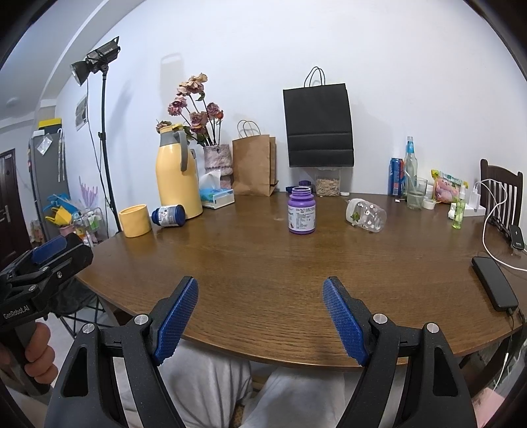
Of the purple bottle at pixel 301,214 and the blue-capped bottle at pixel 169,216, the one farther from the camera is the blue-capped bottle.
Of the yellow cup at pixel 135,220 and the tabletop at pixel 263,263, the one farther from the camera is the yellow cup.
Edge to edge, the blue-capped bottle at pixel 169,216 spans 6.3 centimetres.
